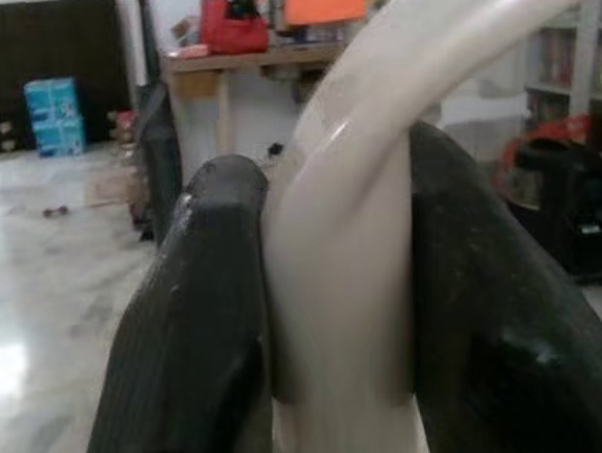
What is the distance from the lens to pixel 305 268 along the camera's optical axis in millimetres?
67

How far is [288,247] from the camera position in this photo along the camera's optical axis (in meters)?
0.067

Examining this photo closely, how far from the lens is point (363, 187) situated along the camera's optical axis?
62 mm

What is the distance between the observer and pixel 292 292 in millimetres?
69

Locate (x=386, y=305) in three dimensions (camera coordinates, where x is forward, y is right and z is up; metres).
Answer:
(0.070, 0.010, -0.009)

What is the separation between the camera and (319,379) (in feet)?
0.247

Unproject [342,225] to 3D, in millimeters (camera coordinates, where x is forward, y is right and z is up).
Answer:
(64, 5, 0)

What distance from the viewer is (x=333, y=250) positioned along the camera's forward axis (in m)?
0.065

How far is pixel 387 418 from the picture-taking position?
79mm

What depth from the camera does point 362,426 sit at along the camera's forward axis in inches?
3.13

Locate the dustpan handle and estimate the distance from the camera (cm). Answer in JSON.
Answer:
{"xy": [359, 275], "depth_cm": 6.7}
